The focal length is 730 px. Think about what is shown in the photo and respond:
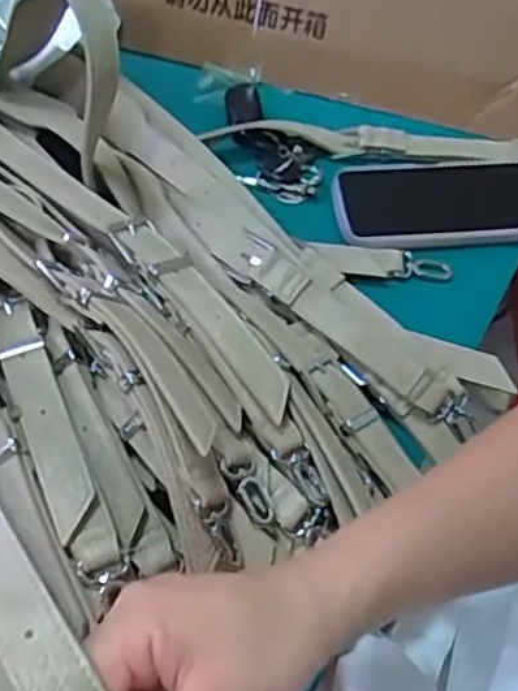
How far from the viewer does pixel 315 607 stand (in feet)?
0.841

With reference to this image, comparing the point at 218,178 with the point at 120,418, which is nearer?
the point at 120,418

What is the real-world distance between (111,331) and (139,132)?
239mm

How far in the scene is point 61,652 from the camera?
0.762 ft

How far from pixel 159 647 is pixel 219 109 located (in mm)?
543

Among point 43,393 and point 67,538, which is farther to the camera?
point 43,393

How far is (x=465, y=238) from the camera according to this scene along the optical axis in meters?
0.573

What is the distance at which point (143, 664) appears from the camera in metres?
0.238

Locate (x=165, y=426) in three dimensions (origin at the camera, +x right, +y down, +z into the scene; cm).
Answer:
(-4.7, 4.4, 37.5)

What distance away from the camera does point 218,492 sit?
371 mm

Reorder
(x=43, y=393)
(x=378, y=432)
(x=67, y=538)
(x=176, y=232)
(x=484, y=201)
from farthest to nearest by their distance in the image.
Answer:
1. (x=484, y=201)
2. (x=176, y=232)
3. (x=378, y=432)
4. (x=43, y=393)
5. (x=67, y=538)

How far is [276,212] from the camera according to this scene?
61.6cm

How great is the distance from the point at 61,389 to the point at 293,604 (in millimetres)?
207

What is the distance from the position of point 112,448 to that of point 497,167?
1.368 feet

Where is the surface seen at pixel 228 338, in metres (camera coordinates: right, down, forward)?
(-0.017, -0.001, 0.427)

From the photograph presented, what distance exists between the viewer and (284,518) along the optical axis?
392mm

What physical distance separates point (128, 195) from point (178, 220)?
49 mm

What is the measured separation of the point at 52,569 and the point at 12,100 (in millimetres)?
410

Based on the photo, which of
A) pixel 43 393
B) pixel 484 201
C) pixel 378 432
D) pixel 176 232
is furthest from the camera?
pixel 484 201

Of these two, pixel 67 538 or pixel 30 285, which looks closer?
pixel 67 538

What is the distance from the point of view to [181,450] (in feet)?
1.216

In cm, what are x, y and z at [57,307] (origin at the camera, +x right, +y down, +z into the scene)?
(-11.1, -1.8, 42.0)

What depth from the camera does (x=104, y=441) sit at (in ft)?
1.277
